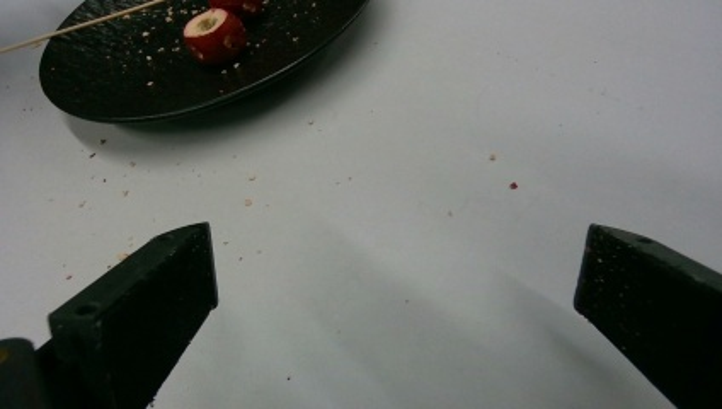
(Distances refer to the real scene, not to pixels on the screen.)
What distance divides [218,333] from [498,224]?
105 millimetres

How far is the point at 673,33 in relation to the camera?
0.167 metres

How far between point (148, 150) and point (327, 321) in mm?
136

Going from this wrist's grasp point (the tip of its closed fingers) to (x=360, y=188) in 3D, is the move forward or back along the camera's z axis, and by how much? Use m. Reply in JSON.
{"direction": "forward", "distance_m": 0.039}

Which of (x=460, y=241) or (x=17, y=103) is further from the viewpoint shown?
(x=17, y=103)

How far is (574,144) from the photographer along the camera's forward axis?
144 millimetres

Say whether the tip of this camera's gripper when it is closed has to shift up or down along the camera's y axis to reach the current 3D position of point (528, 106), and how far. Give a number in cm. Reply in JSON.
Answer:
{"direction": "up", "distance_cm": 4.9}

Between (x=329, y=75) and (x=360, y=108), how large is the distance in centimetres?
3.3

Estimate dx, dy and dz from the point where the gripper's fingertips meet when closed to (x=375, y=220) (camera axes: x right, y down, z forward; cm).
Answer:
(-0.3, 0.0, 2.9)

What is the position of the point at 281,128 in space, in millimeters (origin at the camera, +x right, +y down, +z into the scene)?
(-38, -37, 180)

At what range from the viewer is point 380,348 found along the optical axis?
115 mm

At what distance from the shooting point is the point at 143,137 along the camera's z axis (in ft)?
0.643

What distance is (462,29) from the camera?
0.650 ft

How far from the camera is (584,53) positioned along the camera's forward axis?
170 mm

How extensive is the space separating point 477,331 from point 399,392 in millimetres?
30

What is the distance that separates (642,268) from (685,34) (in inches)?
6.38

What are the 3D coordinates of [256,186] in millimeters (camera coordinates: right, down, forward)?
(-46, -8, 162)

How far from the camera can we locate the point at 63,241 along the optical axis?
0.165 meters

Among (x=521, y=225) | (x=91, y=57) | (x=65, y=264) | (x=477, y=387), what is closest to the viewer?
(x=477, y=387)

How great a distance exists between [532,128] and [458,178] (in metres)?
0.039

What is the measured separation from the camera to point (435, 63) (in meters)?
0.186

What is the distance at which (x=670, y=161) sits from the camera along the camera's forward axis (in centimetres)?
13.2

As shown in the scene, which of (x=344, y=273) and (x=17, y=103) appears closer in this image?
(x=344, y=273)

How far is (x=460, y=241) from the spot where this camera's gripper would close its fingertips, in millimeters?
33

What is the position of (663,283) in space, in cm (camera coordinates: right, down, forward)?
(5.2, 1.4, 6.4)

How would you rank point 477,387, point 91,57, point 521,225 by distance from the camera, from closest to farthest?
1. point 477,387
2. point 521,225
3. point 91,57

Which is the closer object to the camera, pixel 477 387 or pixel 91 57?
pixel 477 387
